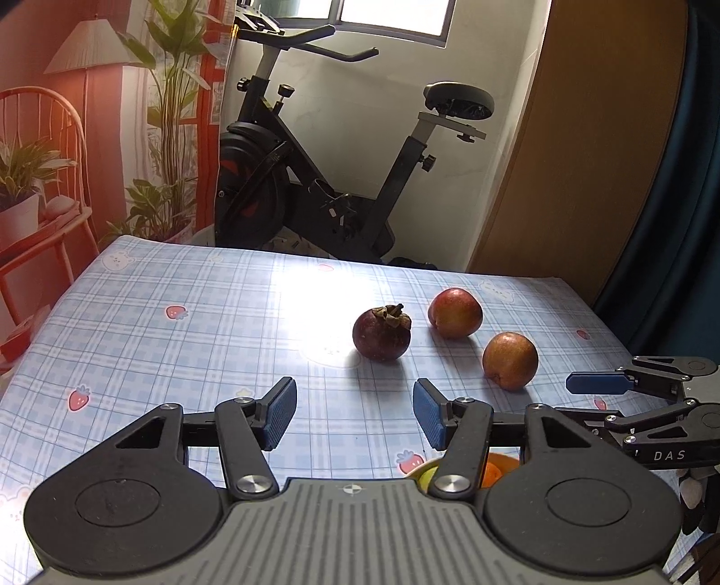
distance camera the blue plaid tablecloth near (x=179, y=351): 12.3 inches
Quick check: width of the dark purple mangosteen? 2.3 inches
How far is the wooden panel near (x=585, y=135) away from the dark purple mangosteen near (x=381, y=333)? 22.2 inches
